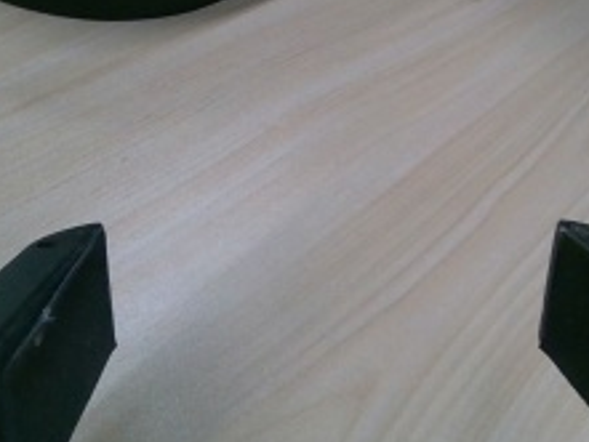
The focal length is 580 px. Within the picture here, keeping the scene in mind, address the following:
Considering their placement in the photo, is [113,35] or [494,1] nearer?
[113,35]

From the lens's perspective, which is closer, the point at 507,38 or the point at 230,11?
the point at 230,11

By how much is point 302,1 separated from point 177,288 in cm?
12.5

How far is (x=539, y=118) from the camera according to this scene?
22.3 cm

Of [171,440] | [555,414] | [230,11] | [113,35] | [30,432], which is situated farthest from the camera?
[230,11]

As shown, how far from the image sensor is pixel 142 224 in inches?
6.05

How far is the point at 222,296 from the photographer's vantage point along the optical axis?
150mm

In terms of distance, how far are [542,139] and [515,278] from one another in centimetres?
6.4

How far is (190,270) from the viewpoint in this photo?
0.151 meters

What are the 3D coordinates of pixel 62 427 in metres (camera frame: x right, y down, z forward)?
(-0.032, 0.028, 0.078)

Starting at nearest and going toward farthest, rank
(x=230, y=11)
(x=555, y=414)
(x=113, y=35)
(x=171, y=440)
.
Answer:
1. (x=171, y=440)
2. (x=555, y=414)
3. (x=113, y=35)
4. (x=230, y=11)

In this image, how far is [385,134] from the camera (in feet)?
0.641

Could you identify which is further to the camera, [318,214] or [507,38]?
[507,38]

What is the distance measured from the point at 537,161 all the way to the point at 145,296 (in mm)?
147

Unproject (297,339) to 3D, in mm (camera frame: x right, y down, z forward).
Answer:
(0, 31, 151)

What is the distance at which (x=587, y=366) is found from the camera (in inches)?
3.48

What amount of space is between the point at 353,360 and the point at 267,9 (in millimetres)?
129

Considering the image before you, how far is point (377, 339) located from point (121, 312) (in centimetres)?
6.7

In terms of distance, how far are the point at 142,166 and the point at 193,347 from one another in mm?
54

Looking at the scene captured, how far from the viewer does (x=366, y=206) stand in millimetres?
179

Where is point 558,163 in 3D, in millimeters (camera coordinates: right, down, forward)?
(96, -21, 213)

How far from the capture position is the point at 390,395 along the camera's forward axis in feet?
0.493

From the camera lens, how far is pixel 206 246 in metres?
0.156
